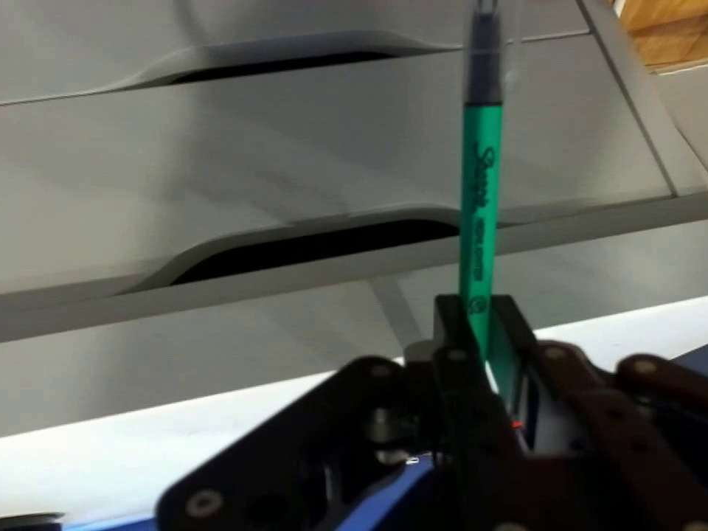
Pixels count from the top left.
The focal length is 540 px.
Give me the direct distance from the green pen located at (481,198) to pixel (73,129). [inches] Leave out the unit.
7
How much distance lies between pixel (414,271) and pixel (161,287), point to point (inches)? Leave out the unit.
4
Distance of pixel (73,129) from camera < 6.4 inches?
Nope
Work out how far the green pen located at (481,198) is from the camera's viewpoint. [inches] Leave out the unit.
6
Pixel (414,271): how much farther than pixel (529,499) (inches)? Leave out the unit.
5
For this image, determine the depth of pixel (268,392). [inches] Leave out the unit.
8
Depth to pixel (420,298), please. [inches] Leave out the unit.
8
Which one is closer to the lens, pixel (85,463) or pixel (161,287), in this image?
pixel (161,287)
